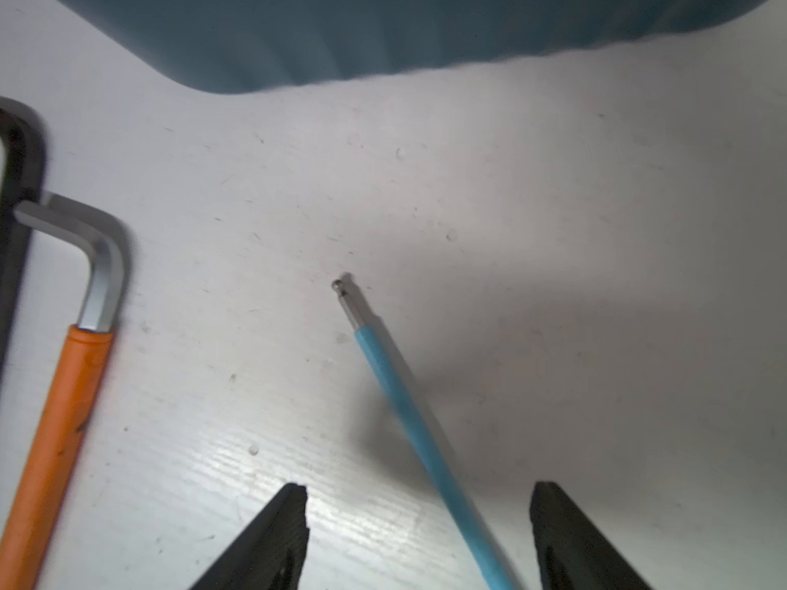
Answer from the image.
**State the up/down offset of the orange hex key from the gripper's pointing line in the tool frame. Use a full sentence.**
The gripper's vertical error to the orange hex key, expressed in its own frame, is 5.7 cm up.

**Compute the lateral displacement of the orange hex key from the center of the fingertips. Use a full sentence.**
The left/right gap between the gripper fingers and the orange hex key measures 11.4 cm left.

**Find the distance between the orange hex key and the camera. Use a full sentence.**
The distance from the camera to the orange hex key is 11.7 cm.

